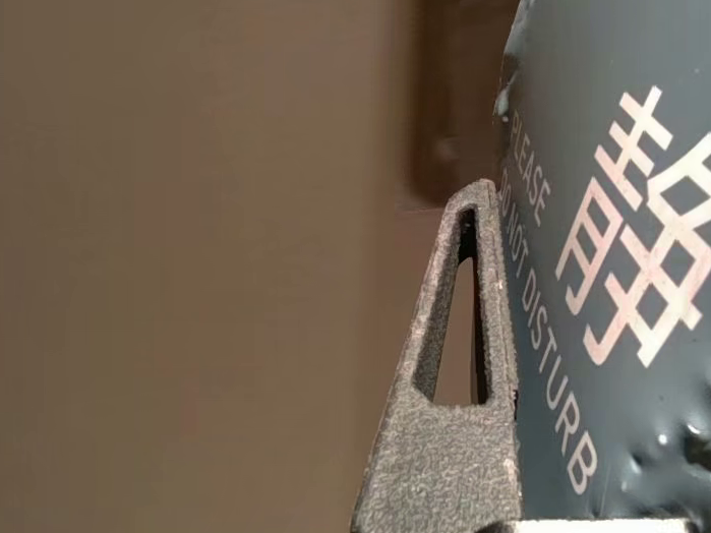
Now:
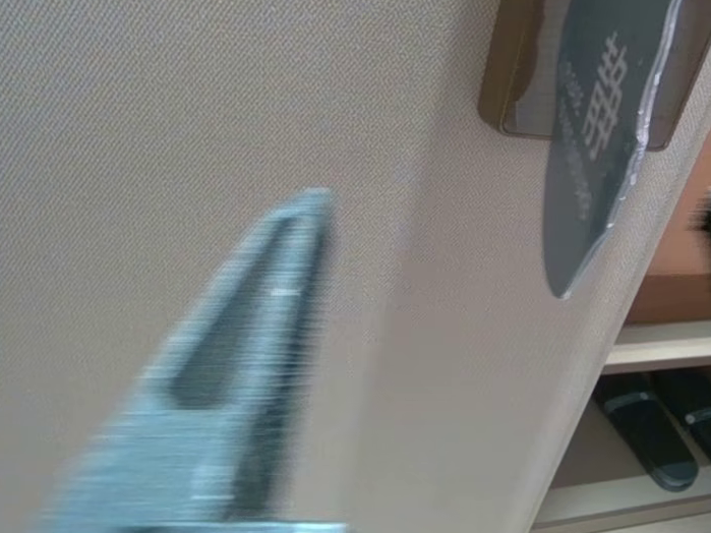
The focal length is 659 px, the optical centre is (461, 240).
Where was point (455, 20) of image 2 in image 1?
[373, 123]
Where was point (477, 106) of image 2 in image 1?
[405, 186]
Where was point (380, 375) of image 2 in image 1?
[362, 417]
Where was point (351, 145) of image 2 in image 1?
[303, 236]
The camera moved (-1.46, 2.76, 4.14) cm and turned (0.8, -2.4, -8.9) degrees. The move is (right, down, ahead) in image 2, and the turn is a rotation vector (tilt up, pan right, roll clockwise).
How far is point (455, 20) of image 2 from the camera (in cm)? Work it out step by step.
Same point in image 1: (373, 123)
Lens distortion: small
With the camera's turn undone = (373, 123) rotated by (-0.8, 2.4, 8.9) degrees = (419, 123)
Parallax in y = 123 − 20 = 103 px
Pixels from centre = 123 − 240 = -117 px
Depth = (focal length × move down − pixels from centre × move ahead) ÷ parallax = (659 × 2.76 − (-117) × 4.14) ÷ 103 = (1818.84 − (-484.38)) ÷ 103 = 2303.22 ÷ 103 = 22.4 cm
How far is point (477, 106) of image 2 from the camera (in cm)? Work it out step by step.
Same point in image 1: (405, 186)
Lens distortion: small
With the camera's turn undone = (405, 186) rotated by (-0.8, 2.4, 8.9) degrees = (441, 189)
Parallax in y = 189 − 106 = 83 px
Pixels from centre = 189 − 240 = -51 px
Depth = (focal length × move down − pixels from centre × move ahead) ÷ parallax = (659 × 2.76 − (-51) × 4.14) ÷ 83 = (1818.84 − (-211.14)) ÷ 83 = 2029.98 ÷ 83 = 24.5 cm
